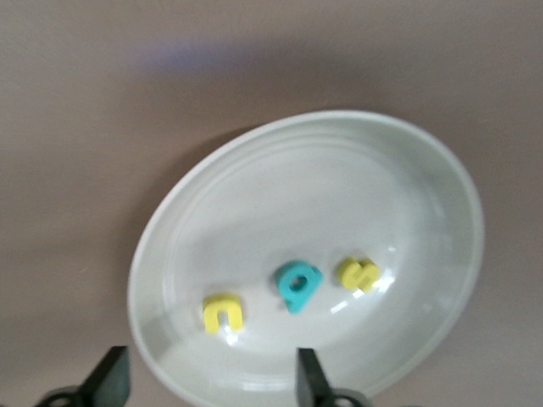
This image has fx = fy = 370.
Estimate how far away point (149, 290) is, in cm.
19.6
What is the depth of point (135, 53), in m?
0.161
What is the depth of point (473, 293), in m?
0.260
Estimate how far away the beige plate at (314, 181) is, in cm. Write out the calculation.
Actual span ≈ 19.5 cm
Edges: (130, 324), (480, 206)
Span in pixels = √((480 - 130)² + (324 - 206)²) = 369 px
Distance = focal length × actual span / span in pixels = 370 × 19.5 / 369 = 19.6 cm
